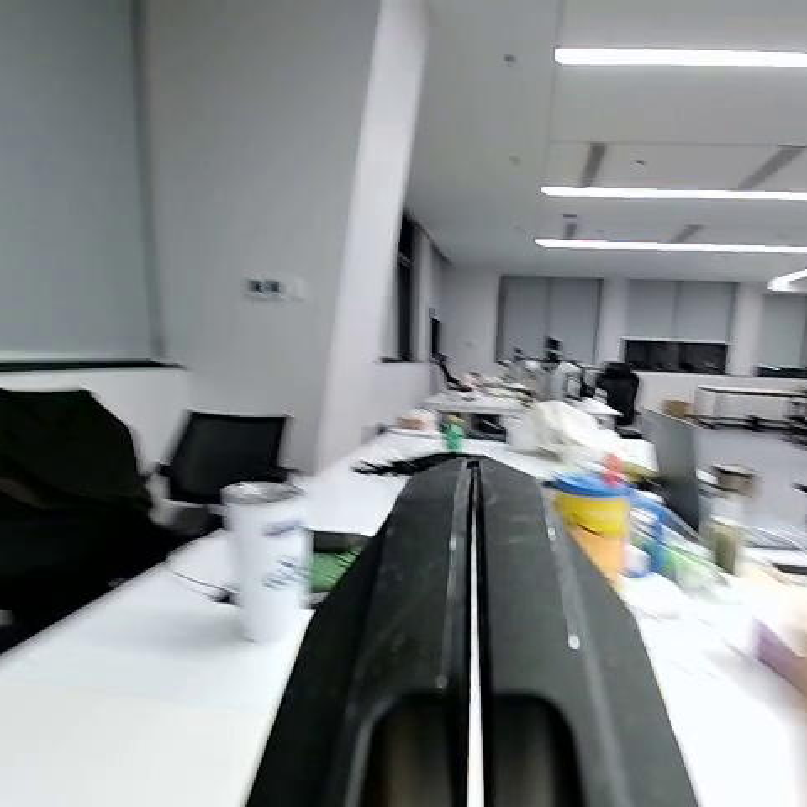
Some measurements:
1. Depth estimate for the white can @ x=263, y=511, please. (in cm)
55.6 cm
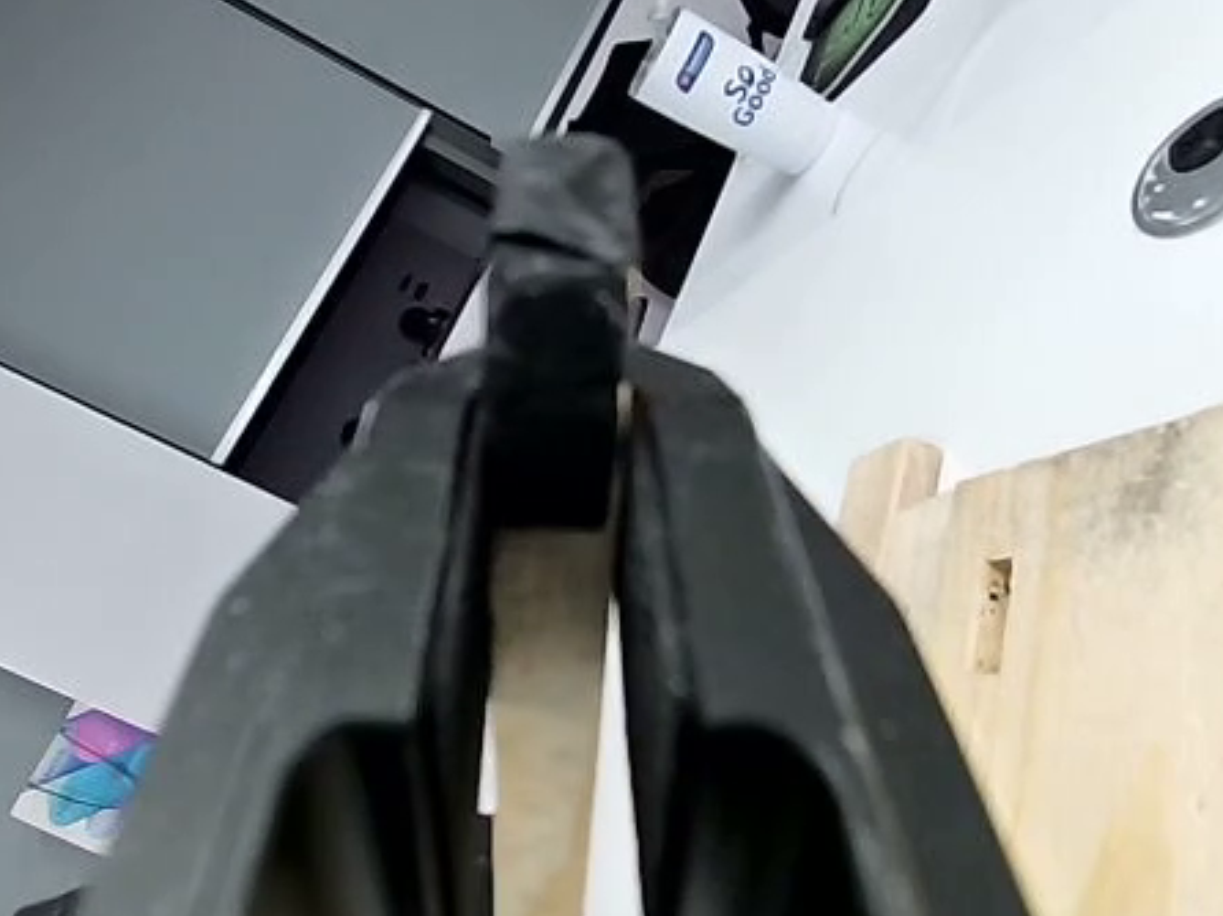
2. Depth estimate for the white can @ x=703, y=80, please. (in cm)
70.2 cm
